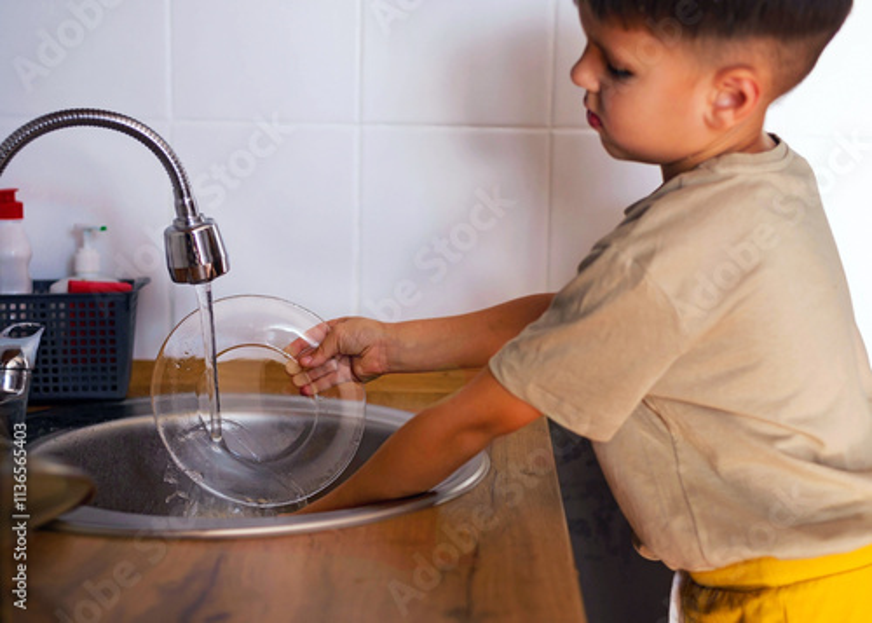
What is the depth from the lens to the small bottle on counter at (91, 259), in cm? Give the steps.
Edge pixels: (49, 289), (132, 288)
Real size parallel to the image plane ≈ 10.2 cm
Size in the image = √((132 − 49)² + (289 − 288)²) = 83 px
Focal length ≈ 990 px
Depth = focal length × real size ÷ size in the image = 990 × 10.2 ÷ 83 = 121.7 cm
